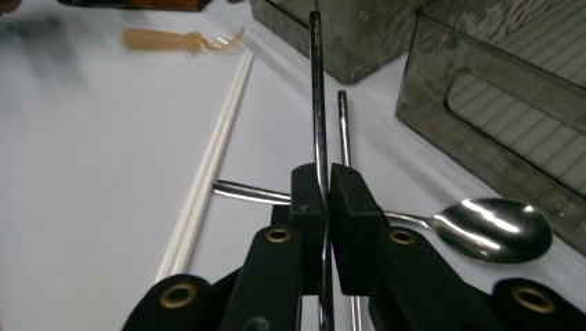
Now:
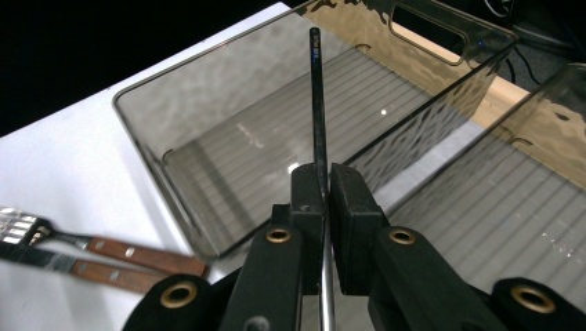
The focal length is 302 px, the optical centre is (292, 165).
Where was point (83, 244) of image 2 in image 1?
out of view
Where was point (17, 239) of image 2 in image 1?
out of view
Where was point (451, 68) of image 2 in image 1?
out of view
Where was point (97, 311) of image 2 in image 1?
[140, 19]
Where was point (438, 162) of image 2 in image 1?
out of view
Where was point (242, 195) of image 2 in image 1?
out of view
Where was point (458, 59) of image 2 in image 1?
out of view
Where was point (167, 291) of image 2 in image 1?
on the gripper
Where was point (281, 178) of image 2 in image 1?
out of view
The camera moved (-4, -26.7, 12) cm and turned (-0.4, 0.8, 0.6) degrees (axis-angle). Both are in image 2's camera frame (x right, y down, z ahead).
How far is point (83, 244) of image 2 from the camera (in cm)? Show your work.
Same point in image 1: out of view, so can't triangulate
Depth ≈ 23.2 cm
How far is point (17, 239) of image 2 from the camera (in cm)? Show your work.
Same point in image 1: out of view, so can't triangulate
Depth ≈ 24.1 cm
